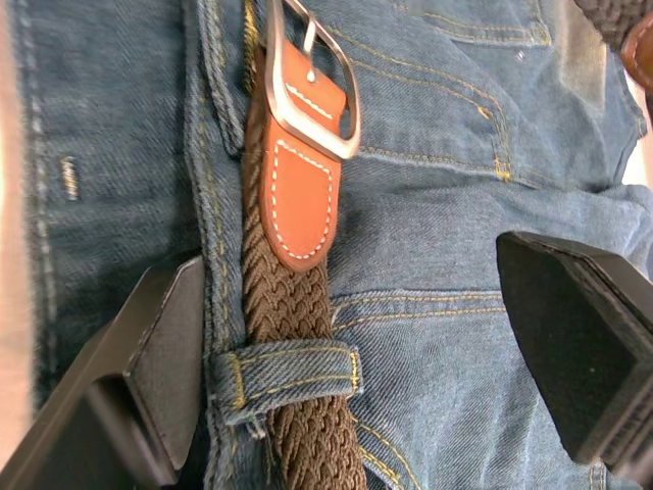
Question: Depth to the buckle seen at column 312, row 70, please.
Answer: The depth is 107 millimetres.

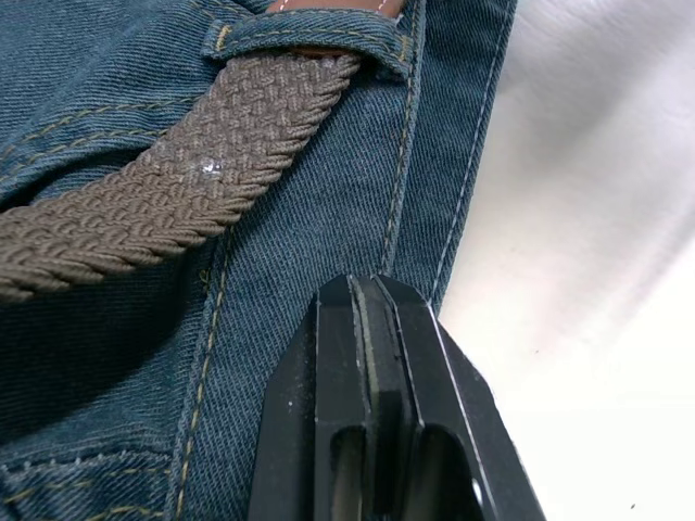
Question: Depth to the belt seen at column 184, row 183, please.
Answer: The depth is 87 millimetres.

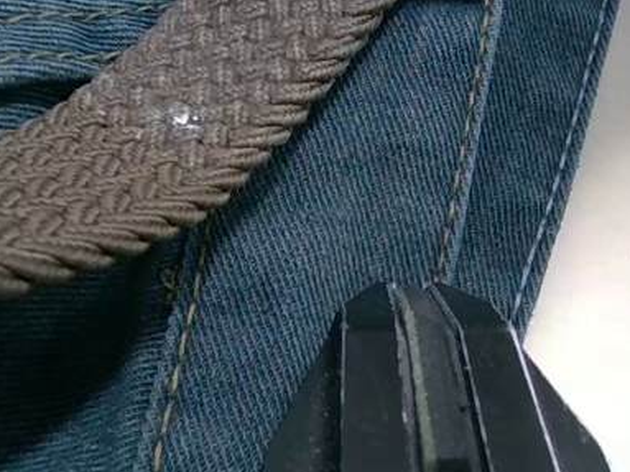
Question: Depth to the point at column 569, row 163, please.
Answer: The depth is 107 millimetres.

